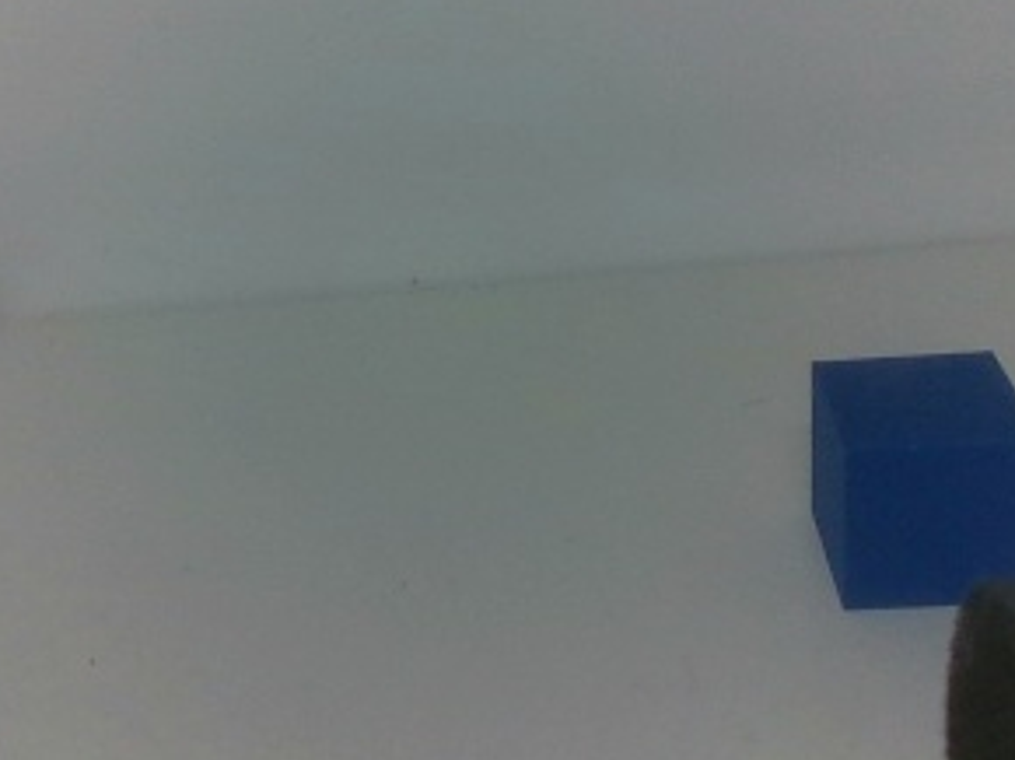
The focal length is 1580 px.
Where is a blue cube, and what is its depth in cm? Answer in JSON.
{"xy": [922, 425], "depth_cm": 40.4}
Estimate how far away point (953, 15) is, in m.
0.589
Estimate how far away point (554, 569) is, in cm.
45.5
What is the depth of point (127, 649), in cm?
44.1
